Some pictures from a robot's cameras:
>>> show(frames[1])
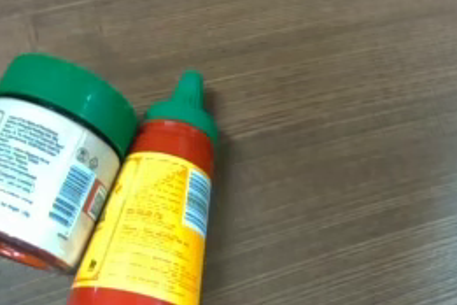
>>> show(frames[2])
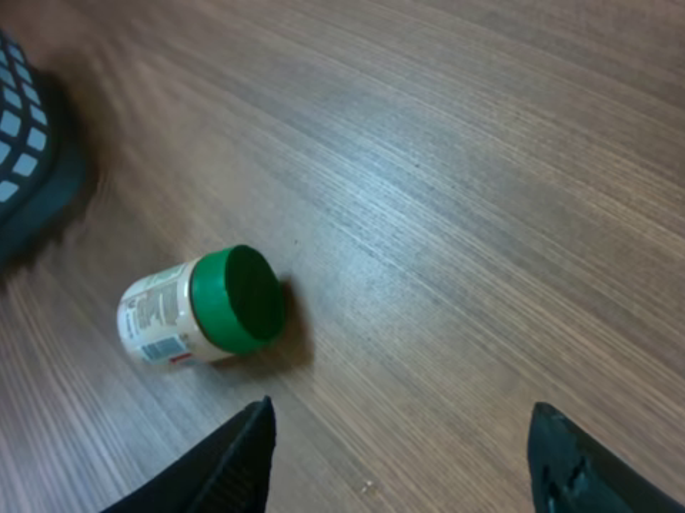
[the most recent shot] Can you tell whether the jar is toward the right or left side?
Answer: Left
